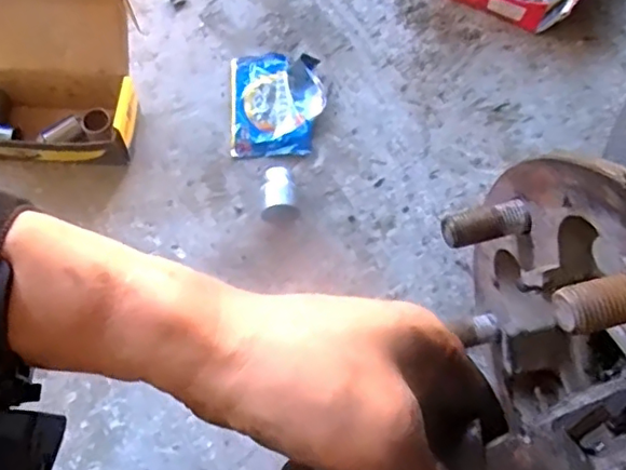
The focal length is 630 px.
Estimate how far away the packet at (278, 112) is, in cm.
68.0
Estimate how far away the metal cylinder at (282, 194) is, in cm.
62.1
